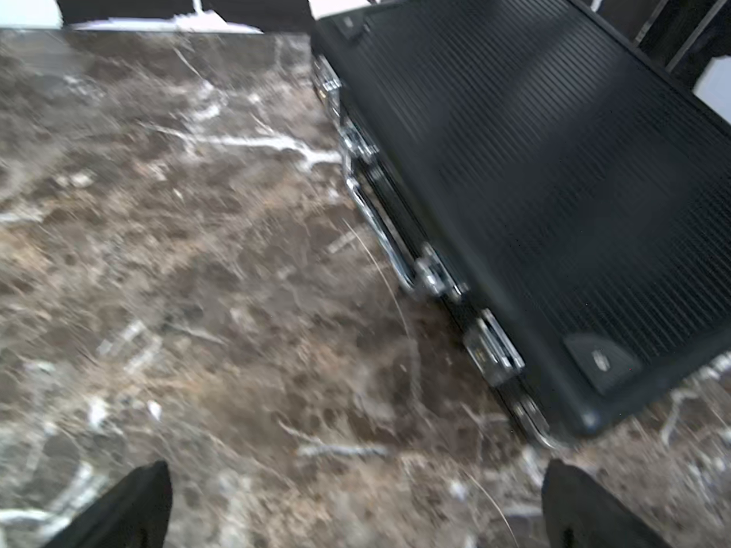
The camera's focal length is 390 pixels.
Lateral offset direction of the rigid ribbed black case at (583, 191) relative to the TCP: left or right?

Pretty sure it's right.

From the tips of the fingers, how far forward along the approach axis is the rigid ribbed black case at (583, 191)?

The rigid ribbed black case at (583, 191): 143 mm.

